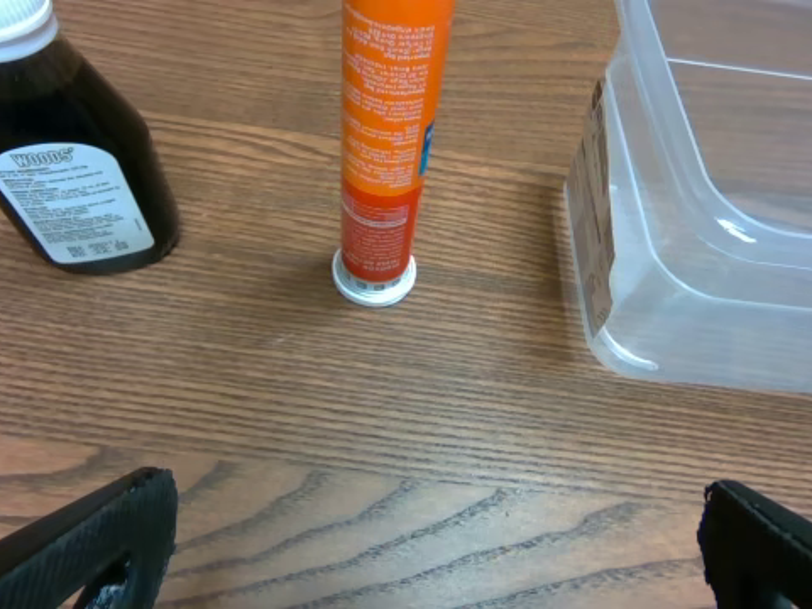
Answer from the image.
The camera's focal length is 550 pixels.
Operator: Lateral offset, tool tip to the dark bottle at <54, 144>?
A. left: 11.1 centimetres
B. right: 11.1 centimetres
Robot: A
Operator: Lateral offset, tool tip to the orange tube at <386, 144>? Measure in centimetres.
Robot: left: 1.4 centimetres
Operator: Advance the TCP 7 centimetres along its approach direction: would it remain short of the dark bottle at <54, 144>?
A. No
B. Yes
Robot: B
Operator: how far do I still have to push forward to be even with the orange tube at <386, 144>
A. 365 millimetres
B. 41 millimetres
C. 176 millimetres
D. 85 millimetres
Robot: D
